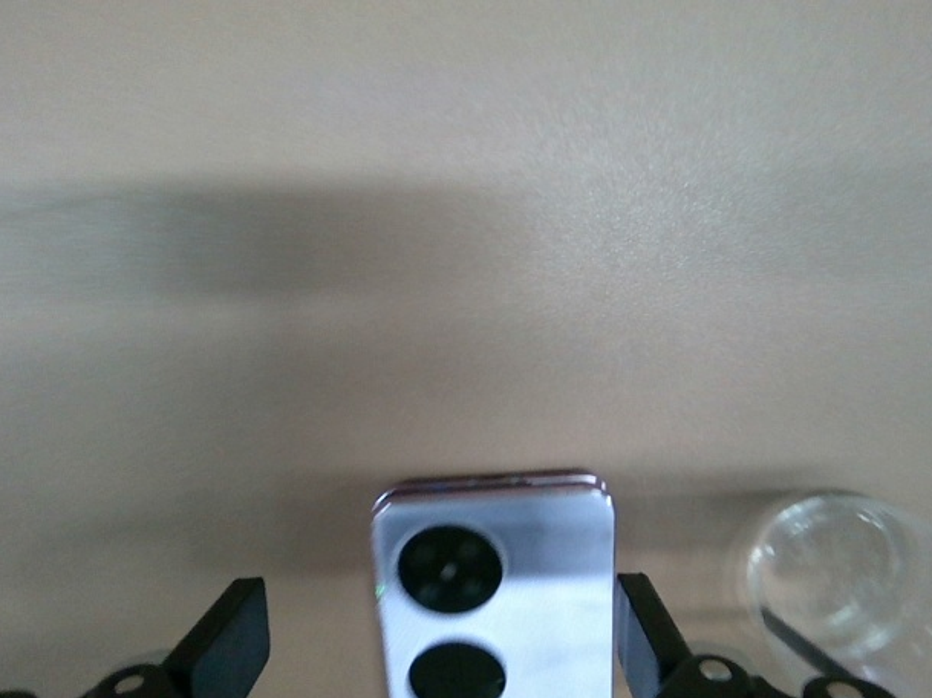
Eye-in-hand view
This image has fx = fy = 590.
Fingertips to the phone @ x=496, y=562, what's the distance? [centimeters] 2.5
